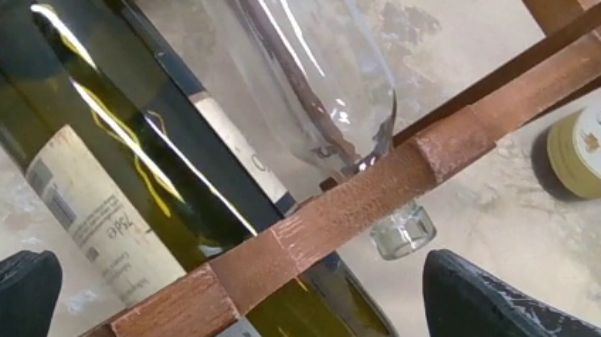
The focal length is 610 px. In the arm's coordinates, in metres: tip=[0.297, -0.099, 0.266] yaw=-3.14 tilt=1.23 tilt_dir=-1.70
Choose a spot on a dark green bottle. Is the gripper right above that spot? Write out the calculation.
Dark green bottle: pixel (149, 191)
Spot straight below the gripper: (237, 264)
Error right in the image ≈ -0.015 m
Error up in the image ≈ 0.032 m
Image right, in the arm's axes = (cos(yaw), sin(yaw)) = (cos(-3.14), sin(-3.14)) = (-1.000, -0.002)
Image up, in the arm's axes = (-sin(yaw), cos(yaw)) = (0.002, -1.000)
Move = error right × image right + error up × image up = -0.015 × (-1.000, -0.002) + 0.032 × (0.002, -1.000) = (0.015, -0.032) m
Target = tip + move = (0.297, -0.099) + (0.015, -0.032) = (0.312, -0.131) m
Distance to move = √(0.015² + (-0.032)²) = 0.035 m
Lined up (within 0.02 m)? 0.035 ≥ 0.02, so no
